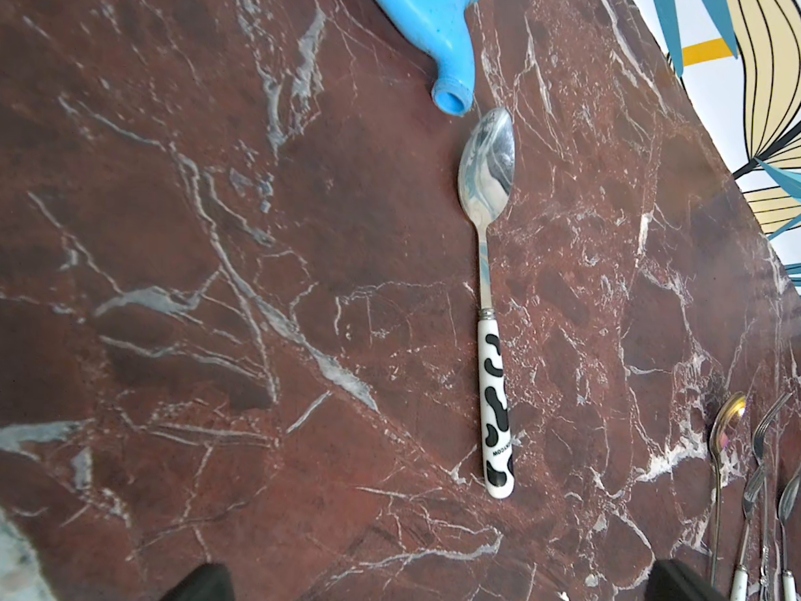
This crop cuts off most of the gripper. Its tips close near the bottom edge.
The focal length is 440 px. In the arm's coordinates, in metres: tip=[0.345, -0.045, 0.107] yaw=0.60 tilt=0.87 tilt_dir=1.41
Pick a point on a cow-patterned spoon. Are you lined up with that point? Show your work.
Cow-patterned spoon: at (492, 349)
Where the gripper would land if lowered straight down: (286, 498)
Offset right in the picture ≈ 0.097 m
Offset up in the picture ≈ 0.056 m
Picture right, in the arm's axes = (cos(yaw), sin(yaw)) = (cos(0.60), sin(0.60)) = (0.825, 0.565)
Picture up, in the arm's axes = (-sin(yaw), cos(yaw)) = (-0.565, 0.825)
Move = offset right × picture right + offset up × picture up = 0.097 × (0.825, 0.565) + 0.056 × (-0.565, 0.825) = (0.048, 0.101) m
Target = tip + move = (0.345, -0.045) + (0.048, 0.101) = (0.393, 0.056) m
Length of the move = √(0.048² + 0.101²) = 0.112 m
Lined up (within 0.02 m)? 0.112 ≥ 0.02, so no
